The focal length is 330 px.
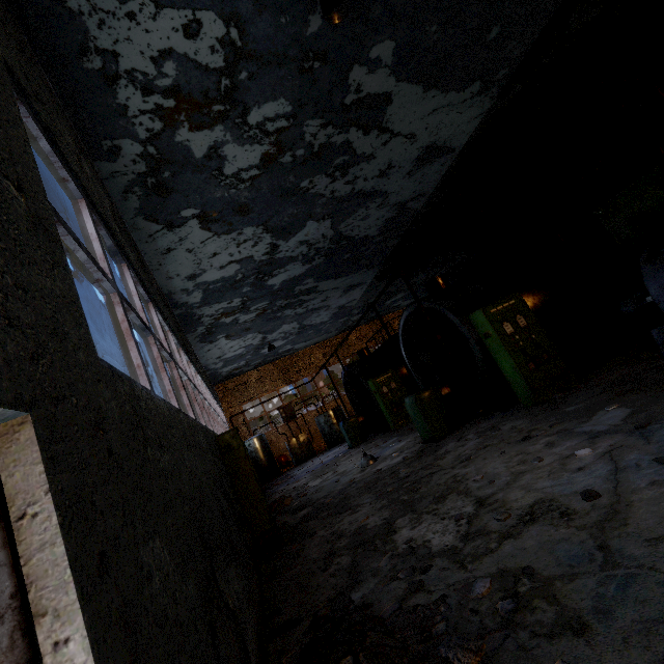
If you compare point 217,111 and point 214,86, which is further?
point 217,111

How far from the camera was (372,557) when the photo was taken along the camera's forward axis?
13.7ft

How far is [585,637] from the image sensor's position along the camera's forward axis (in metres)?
1.95

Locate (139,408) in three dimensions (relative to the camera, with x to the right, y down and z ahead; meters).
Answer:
(-1.31, 0.52, 2.25)

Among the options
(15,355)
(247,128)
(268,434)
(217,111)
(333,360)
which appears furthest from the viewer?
(333,360)

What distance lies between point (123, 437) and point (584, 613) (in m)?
2.97

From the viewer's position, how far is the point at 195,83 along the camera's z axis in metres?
4.87

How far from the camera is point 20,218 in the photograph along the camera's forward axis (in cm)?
154

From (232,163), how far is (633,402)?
788 cm

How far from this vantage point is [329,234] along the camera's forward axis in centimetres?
1073

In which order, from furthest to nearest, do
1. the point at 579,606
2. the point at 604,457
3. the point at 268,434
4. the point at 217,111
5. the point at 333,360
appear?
the point at 333,360, the point at 268,434, the point at 217,111, the point at 604,457, the point at 579,606

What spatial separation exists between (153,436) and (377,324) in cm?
2449

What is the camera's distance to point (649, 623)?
6.09 feet

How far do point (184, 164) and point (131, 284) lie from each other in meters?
2.74

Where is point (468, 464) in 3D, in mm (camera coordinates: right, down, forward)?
(2387, 2314, 5809)

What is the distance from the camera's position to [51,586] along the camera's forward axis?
0.90 metres

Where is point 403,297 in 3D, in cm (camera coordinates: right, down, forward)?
(506, -247, 2362)

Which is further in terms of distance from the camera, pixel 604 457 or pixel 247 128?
pixel 247 128

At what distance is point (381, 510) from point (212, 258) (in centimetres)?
729

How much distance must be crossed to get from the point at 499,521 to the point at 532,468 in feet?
4.06

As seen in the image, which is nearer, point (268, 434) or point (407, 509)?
point (407, 509)

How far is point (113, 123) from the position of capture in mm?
4859

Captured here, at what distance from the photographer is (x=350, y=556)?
454 cm
